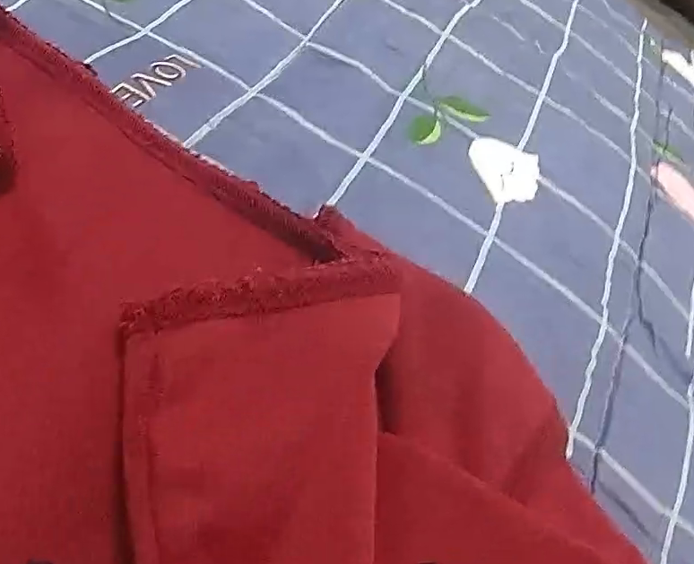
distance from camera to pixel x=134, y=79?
29.8 centimetres

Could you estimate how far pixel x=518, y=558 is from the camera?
18.5 centimetres

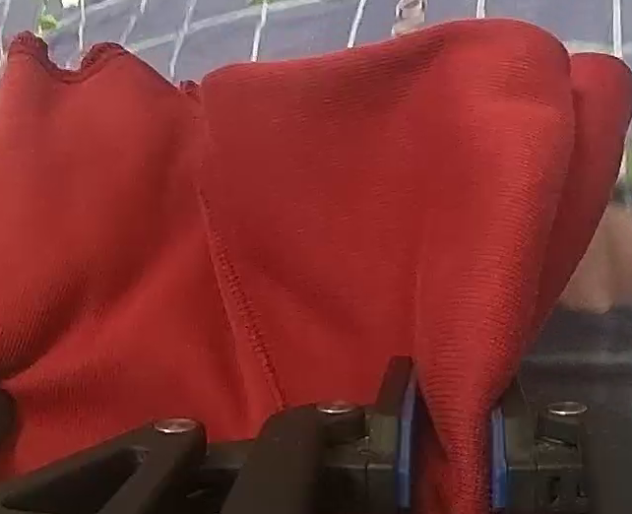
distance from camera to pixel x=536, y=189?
12.6 centimetres

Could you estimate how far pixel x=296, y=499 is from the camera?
7.8 centimetres

